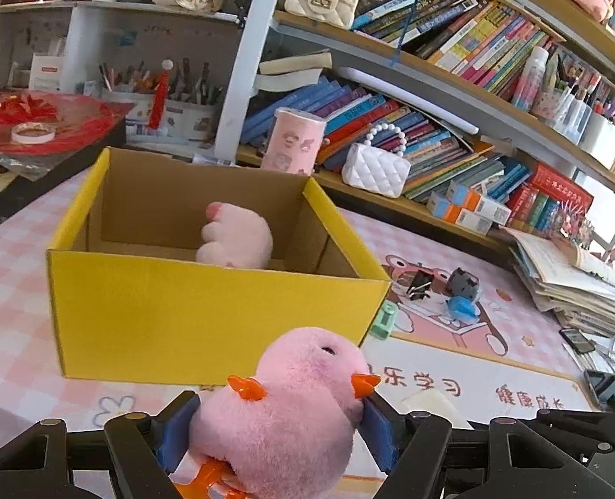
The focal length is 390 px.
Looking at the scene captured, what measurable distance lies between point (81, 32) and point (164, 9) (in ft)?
0.742

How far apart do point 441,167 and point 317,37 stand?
37.7 cm

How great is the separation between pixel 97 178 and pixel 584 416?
408 millimetres

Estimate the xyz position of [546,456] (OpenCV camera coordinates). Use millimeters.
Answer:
(57, 45, 68)

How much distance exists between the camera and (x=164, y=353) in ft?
0.854

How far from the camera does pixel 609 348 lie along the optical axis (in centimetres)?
60.5

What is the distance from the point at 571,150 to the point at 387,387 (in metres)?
0.701

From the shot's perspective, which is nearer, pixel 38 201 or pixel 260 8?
pixel 38 201

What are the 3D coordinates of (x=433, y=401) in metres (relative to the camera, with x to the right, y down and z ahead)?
(0.130, 0.150, 0.360)

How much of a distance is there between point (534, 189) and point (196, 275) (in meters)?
0.920

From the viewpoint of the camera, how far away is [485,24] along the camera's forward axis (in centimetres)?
65.5

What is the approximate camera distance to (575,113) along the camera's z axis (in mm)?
641

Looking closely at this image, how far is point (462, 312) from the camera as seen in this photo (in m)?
0.514

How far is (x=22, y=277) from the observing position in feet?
1.046

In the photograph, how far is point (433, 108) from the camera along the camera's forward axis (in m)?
0.734

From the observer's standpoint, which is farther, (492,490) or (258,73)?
(258,73)

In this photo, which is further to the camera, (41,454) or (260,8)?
(260,8)

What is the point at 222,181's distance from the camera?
1.392 ft

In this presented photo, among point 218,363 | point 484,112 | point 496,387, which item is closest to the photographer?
point 218,363

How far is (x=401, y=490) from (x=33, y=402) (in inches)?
10.87

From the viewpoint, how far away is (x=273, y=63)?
2.270ft

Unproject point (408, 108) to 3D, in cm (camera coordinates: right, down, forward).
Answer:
(21.0, -29.6, 75.8)

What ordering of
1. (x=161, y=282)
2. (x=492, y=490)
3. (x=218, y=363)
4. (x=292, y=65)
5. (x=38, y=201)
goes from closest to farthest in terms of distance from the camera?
1. (x=492, y=490)
2. (x=161, y=282)
3. (x=218, y=363)
4. (x=38, y=201)
5. (x=292, y=65)
